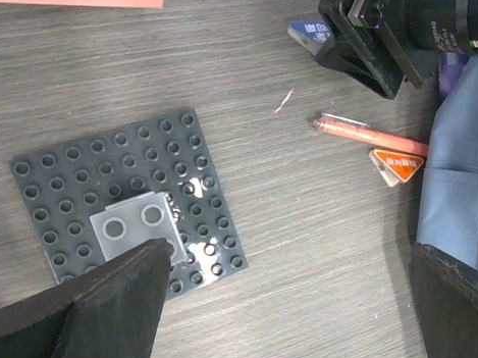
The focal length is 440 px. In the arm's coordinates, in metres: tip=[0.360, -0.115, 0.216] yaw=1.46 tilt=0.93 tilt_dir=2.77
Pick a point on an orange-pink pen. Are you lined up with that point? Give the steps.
Orange-pink pen: pixel (373, 137)
Spot straight below the gripper: (204, 220)
Gap right in the picture ≈ 0.137 m
Gap up in the picture ≈ 0.068 m
Picture right, in the arm's axes = (cos(yaw), sin(yaw)) = (cos(1.46), sin(1.46)) = (0.111, 0.994)
Picture up, in the arm's axes = (-sin(yaw), cos(yaw)) = (-0.994, 0.111)
Move = gap right * picture right + gap up * picture up = 0.137 * (0.111, 0.994) + 0.068 * (-0.994, 0.111) = (-0.052, 0.144) m
New position = tip + move = (0.360, -0.115) + (-0.052, 0.144) = (0.308, 0.029) m
Distance to move = sqrt((-0.052)^2 + 0.144^2) = 0.153 m
Lined up (within 0.02 m)? 0.153 >= 0.02, so no
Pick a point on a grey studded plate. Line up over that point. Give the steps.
Grey studded plate: pixel (116, 168)
Spot straight below the gripper: (204, 220)
Gap right in the picture ≈ -0.062 m
Gap up in the picture ≈ 0.036 m
Picture right, in the arm's axes = (cos(yaw), sin(yaw)) = (cos(1.46), sin(1.46)) = (0.111, 0.994)
Picture up, in the arm's axes = (-sin(yaw), cos(yaw)) = (-0.994, 0.111)
Move = gap right * picture right + gap up * picture up = -0.062 * (0.111, 0.994) + 0.036 * (-0.994, 0.111) = (-0.043, -0.058) m
New position = tip + move = (0.360, -0.115) + (-0.043, -0.058) = (0.317, -0.173) m
Distance to move = sqrt((-0.043)^2 + (-0.058)^2) = 0.072 m
Already lined up (within 0.02 m)? 0.072 >= 0.02, so no
